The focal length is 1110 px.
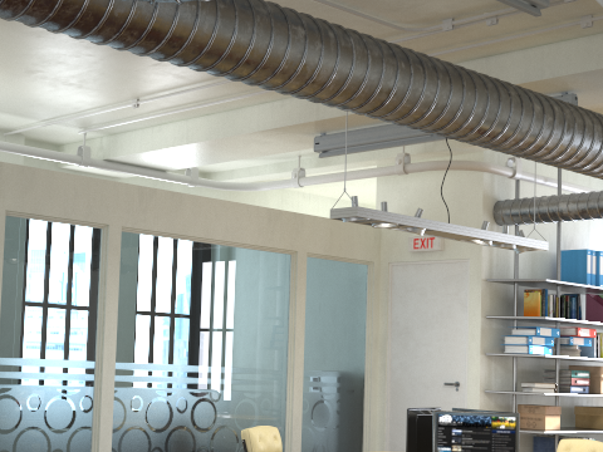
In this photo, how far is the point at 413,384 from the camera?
1443cm

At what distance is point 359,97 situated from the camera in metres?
7.39

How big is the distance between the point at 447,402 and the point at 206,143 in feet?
14.5

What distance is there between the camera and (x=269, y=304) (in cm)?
1349

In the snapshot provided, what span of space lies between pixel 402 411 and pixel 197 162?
4112mm

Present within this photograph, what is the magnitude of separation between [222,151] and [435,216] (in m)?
2.95

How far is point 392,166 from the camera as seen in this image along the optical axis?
551 inches

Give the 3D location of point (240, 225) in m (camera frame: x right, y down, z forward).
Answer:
(-0.72, -0.01, 13.10)

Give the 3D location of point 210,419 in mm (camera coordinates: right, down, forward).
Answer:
(-1042, 2219, 12656)

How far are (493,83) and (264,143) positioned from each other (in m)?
4.78

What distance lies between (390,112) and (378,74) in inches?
15.5

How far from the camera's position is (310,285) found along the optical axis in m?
14.1

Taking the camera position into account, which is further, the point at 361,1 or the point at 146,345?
the point at 146,345

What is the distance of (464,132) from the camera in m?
8.31

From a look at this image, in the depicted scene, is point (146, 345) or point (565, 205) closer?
point (146, 345)

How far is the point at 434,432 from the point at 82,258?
4.05 meters

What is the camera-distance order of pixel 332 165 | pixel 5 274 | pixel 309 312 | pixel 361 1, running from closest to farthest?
pixel 361 1 → pixel 5 274 → pixel 309 312 → pixel 332 165

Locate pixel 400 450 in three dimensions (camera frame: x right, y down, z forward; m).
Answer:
(1.23, 2.86, 14.45)

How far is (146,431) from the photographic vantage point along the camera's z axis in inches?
470

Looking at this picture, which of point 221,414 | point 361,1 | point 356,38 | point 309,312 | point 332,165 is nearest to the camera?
point 356,38

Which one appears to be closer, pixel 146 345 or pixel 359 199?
pixel 146 345

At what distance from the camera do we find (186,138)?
42.5 feet

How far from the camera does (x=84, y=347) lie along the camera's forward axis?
11.4 metres
